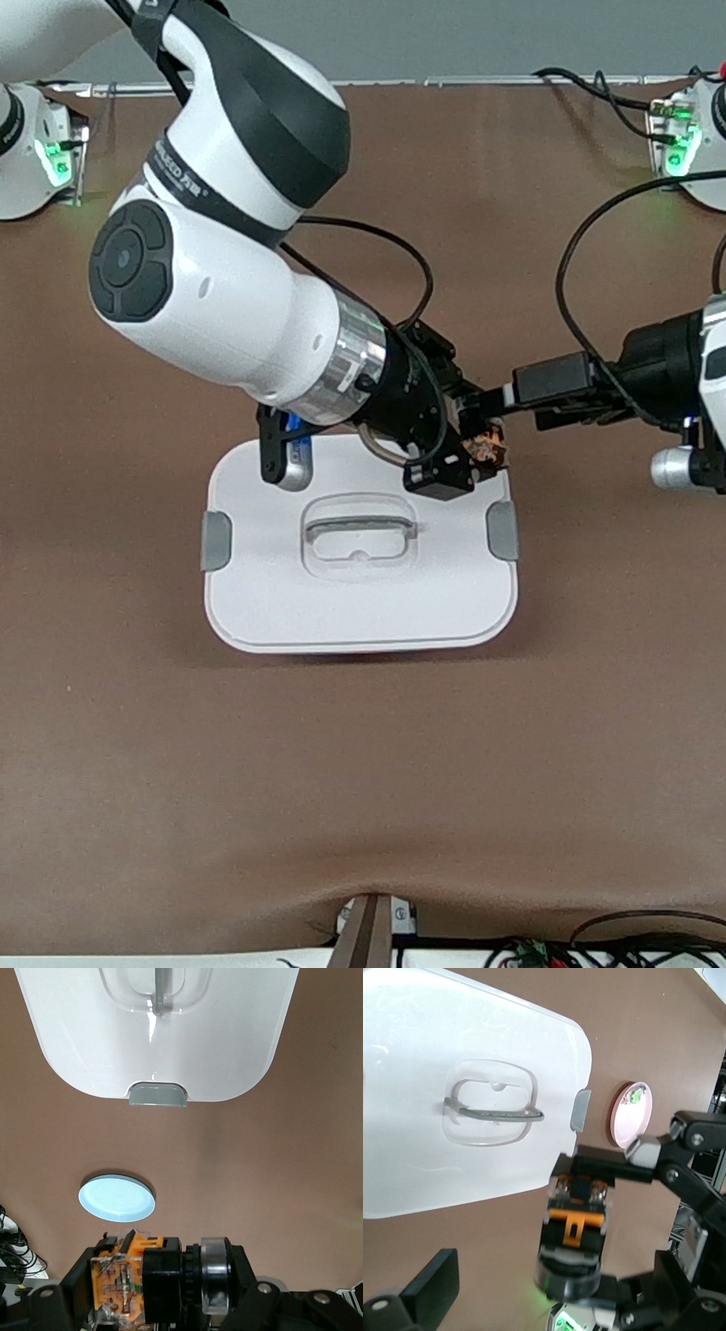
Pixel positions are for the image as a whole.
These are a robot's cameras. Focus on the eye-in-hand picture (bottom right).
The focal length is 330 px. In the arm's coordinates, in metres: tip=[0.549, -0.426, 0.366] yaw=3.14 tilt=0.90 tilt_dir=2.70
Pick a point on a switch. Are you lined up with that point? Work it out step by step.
Switch: pixel (572, 1229)
Where the gripper would land if lowered straight down: (555, 1268)
Gap right in the image ~ 0.006 m
Gap up in the image ~ 0.024 m
Image right, in the arm's axes = (cos(yaw), sin(yaw)) = (cos(3.14), sin(3.14)) = (-1.000, 0.002)
Image up, in the arm's axes = (-sin(yaw), cos(yaw)) = (-0.002, -1.000)
Move = gap right * image right + gap up * image up = 0.006 * (-1.000, 0.002) + 0.024 * (-0.002, -1.000) = (-0.006, -0.024) m
New position = tip + move = (0.549, -0.426) + (-0.006, -0.024) = (0.543, -0.450) m
Distance to move = sqrt((-0.006)**2 + (-0.024)**2) = 0.025 m
Lined up (within 0.02 m)? 0.025 >= 0.02, so no
